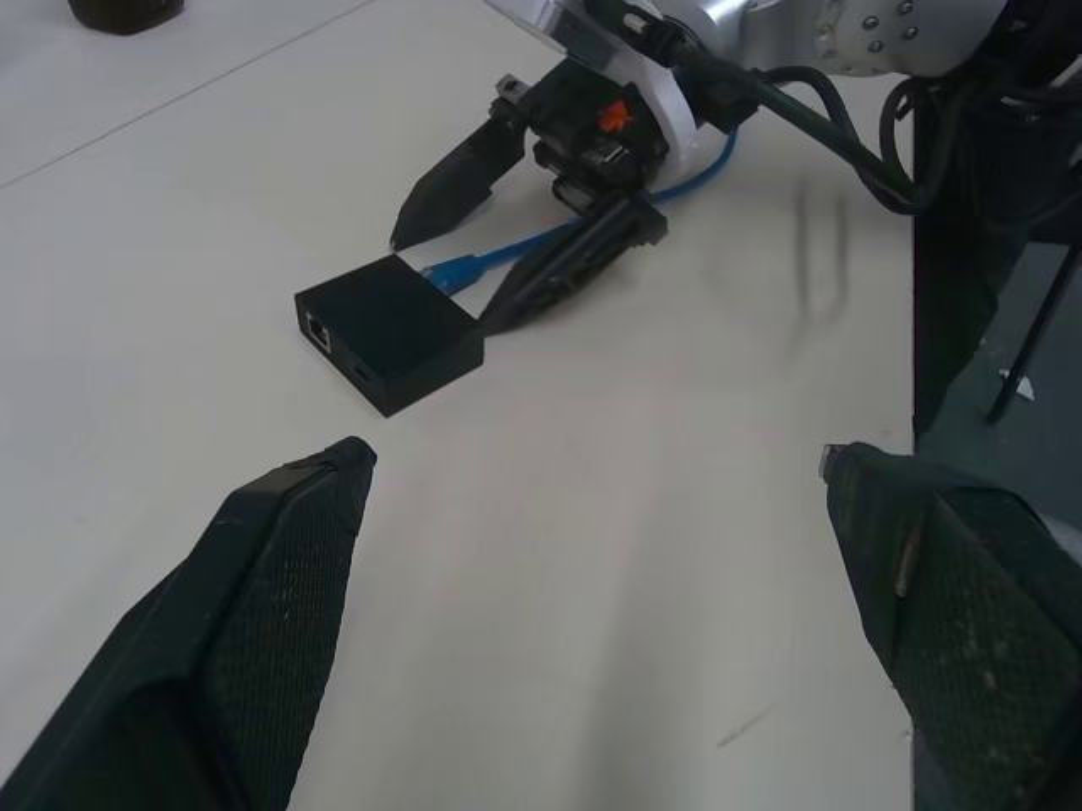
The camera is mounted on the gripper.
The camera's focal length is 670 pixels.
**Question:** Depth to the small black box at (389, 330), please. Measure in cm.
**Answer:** 22.3

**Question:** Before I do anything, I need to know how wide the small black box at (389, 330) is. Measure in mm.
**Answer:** 54

